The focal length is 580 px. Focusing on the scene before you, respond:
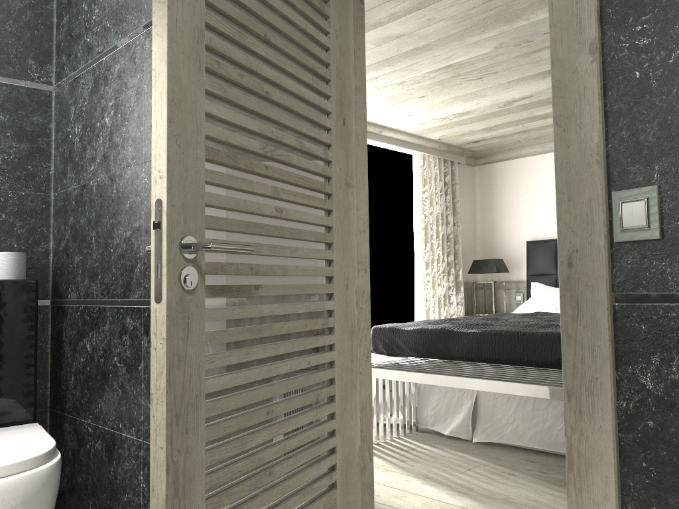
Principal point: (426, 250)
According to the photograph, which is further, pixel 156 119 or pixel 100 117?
pixel 100 117

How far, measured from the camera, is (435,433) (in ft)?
14.2

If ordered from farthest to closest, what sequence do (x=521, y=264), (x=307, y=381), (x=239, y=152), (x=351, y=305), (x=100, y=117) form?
(x=521, y=264) > (x=100, y=117) > (x=351, y=305) > (x=307, y=381) > (x=239, y=152)

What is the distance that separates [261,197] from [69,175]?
1.58 m

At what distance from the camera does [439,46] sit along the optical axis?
408 centimetres

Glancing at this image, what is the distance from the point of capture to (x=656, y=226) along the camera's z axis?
1.38 metres

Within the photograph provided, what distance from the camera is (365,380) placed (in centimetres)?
250

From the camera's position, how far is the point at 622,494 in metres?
1.44

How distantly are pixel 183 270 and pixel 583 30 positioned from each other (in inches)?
48.6

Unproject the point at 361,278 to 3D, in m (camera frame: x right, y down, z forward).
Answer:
(-0.28, 0.12, 2.52)

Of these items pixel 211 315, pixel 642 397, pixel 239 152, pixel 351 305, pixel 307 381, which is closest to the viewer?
pixel 642 397

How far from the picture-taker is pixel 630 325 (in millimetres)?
1439

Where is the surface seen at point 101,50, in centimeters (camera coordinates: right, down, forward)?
(-149, -92, 266)

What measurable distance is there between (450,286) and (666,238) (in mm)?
5725

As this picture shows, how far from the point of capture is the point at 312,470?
6.82 feet

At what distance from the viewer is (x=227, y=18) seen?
1.78m

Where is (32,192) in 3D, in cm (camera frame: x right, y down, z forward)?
(-201, -29, 296)

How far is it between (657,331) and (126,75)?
232 centimetres

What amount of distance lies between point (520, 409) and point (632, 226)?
8.80ft

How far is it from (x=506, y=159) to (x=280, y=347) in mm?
5910

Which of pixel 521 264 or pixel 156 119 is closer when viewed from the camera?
pixel 156 119

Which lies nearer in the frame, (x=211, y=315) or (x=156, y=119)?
(x=156, y=119)

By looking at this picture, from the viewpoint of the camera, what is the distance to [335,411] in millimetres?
2247
